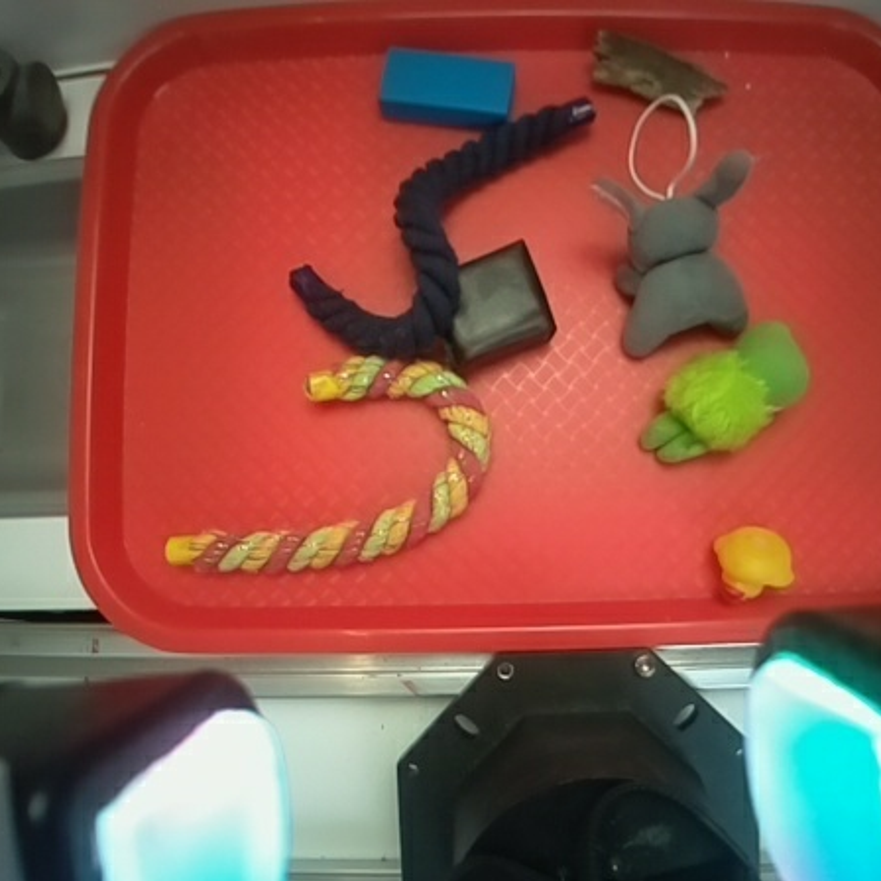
The small black block has a width of 3.9 cm.
The image puts the red tray at a depth of 27.3 cm.
The camera is separated from the small black block by 27.0 cm.
